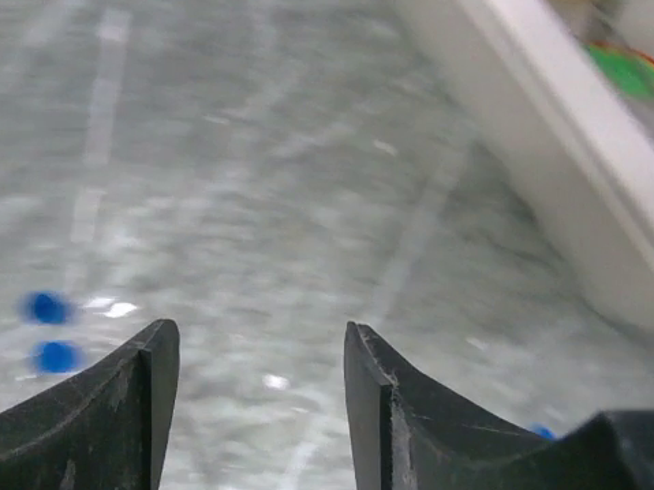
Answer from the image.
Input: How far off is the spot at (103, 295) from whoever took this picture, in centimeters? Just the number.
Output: 30.9
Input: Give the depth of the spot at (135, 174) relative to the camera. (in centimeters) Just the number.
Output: 32.4
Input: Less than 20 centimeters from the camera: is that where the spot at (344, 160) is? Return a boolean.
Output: false
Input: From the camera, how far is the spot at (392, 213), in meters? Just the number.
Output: 0.302
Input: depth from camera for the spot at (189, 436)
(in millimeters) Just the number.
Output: 287
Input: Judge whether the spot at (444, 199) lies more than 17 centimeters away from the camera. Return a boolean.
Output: true
